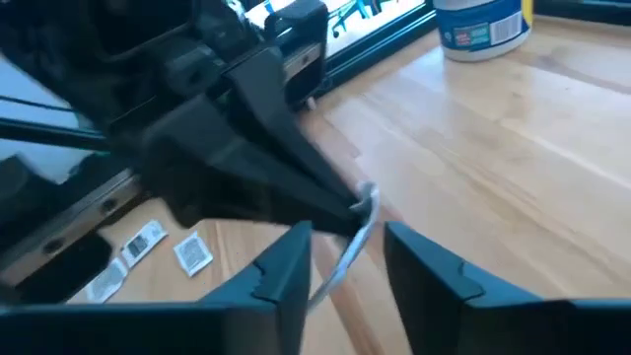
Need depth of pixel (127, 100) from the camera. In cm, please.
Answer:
roughly 11.9 centimeters
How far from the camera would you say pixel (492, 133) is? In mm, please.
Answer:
roughly 308 millimeters
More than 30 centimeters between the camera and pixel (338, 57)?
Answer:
yes
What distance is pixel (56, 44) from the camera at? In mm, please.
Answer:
roughly 123 millimeters
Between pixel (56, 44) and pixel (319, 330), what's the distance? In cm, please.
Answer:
roughly 22.7 centimeters
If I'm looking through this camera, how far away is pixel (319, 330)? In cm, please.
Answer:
roughly 23.8 centimeters
